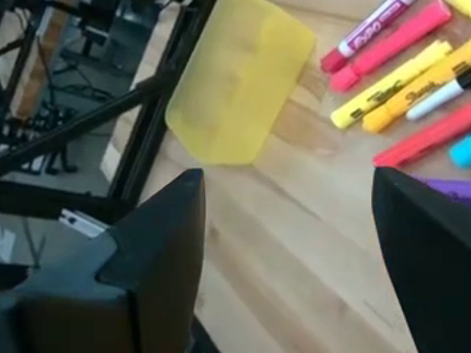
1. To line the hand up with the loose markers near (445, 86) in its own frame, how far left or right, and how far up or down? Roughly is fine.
Right: 14 cm / down: 5 cm.
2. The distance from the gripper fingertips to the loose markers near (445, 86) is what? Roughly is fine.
29 cm.
